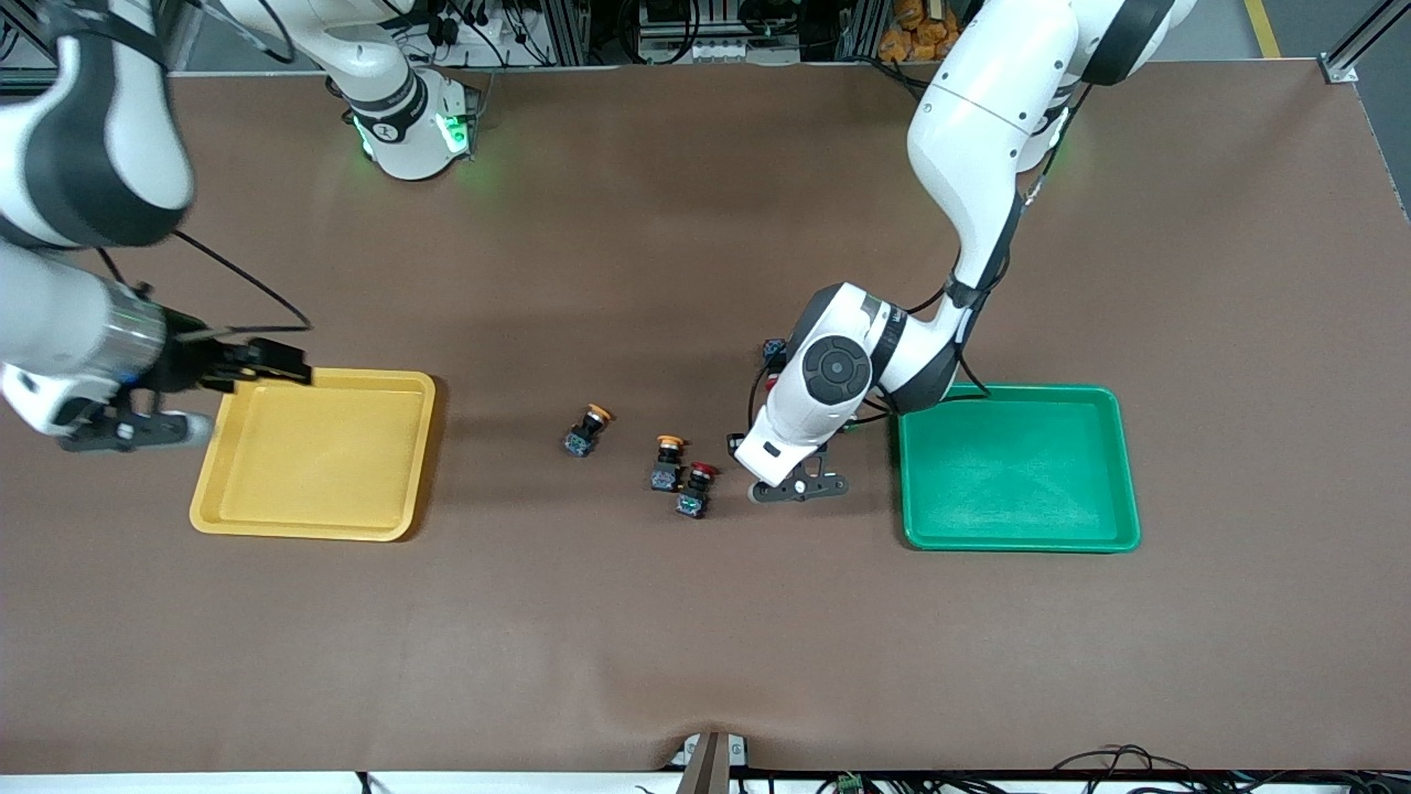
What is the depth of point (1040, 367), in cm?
114.0
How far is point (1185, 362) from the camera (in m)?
1.139
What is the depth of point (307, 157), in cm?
130.0
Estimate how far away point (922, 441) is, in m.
1.095
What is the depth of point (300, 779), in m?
0.960
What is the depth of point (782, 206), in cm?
124.4
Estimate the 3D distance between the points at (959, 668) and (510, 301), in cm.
88.2
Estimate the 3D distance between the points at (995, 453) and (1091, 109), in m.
0.702
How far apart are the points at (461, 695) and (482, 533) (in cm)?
22.1
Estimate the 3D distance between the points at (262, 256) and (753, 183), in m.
0.851
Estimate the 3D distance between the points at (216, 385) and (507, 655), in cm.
50.8
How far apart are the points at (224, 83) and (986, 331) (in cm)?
146.8
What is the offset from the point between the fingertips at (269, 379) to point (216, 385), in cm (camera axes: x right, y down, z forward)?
-4.6, 0.6, -1.6
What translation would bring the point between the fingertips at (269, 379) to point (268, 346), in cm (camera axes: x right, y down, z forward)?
5.5, -2.9, -9.2
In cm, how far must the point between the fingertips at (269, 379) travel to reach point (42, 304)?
27.0
